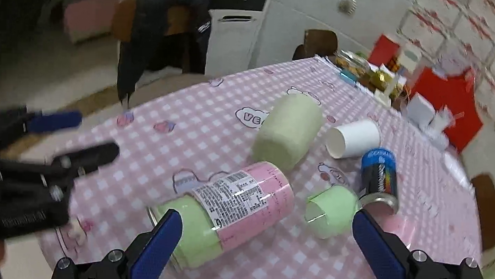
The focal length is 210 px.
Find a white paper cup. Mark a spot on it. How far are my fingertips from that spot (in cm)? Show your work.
Where the fingertips would meet: pixel (268, 210), depth ~ 12.9 cm
White paper cup: pixel (354, 139), depth ~ 33.5 cm
Forward = object depth - fingertip depth = 33.5 - 12.9 = 20.6 cm
Right of the fingertips ~ 14.4 cm
Down from the fingertips ~ -5.7 cm
Distance = sqrt(forward**2 + right**2 + down**2) = sqrt(20.6**2 + 14.4**2 + (-5.7)**2) = 25.8 cm
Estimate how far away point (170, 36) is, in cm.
85.8
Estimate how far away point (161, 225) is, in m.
0.090
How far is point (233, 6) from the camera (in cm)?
106.5
